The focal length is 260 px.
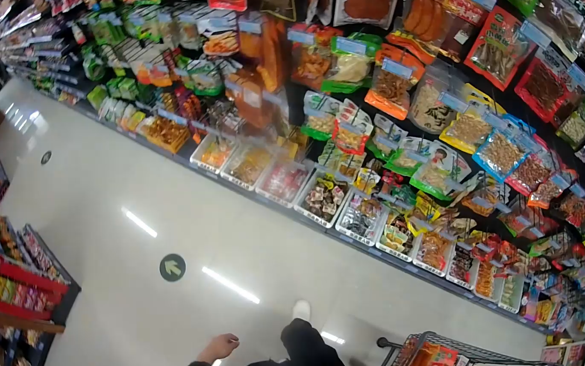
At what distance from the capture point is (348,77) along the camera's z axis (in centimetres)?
83.8

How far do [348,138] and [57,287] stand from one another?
1.94 metres

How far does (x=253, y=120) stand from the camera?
4.265 feet

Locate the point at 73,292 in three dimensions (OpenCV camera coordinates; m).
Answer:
(-1.503, 0.725, 1.213)

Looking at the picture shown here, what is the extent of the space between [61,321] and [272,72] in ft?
6.90

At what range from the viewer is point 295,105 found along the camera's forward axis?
1039 mm

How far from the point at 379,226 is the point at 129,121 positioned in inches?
77.84

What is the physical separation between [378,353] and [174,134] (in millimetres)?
1896

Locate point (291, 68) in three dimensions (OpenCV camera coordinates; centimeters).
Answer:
(-0.2, -42.1, 90.5)

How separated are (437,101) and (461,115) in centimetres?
9.5

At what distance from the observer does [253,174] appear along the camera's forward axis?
1.61 meters

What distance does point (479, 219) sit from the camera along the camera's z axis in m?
1.09

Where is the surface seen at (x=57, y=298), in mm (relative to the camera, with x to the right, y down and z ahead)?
(-1569, 740, 1089)

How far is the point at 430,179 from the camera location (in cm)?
106.5

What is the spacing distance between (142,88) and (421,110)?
170.6cm

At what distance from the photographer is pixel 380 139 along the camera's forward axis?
2.923 feet

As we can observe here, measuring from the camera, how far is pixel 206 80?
1.22 metres

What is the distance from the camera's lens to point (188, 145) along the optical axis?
5.604 feet
